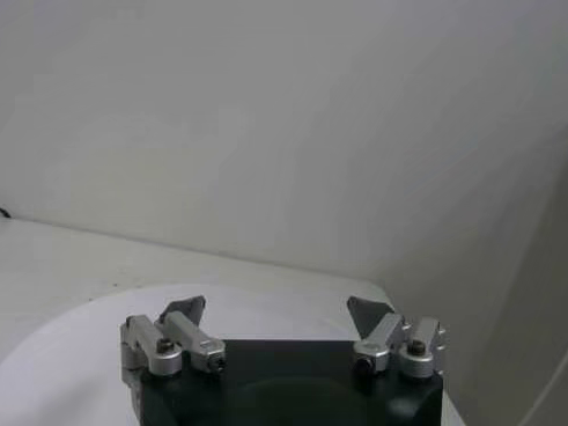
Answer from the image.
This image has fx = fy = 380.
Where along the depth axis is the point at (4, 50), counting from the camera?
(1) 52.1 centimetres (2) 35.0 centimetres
1
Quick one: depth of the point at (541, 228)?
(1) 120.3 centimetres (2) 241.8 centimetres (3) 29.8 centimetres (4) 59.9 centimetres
4
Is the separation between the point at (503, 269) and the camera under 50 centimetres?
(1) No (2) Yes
1
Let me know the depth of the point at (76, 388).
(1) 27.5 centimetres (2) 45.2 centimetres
1
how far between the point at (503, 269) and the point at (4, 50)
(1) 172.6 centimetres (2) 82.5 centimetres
2
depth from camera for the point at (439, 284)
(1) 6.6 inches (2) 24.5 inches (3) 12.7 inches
2
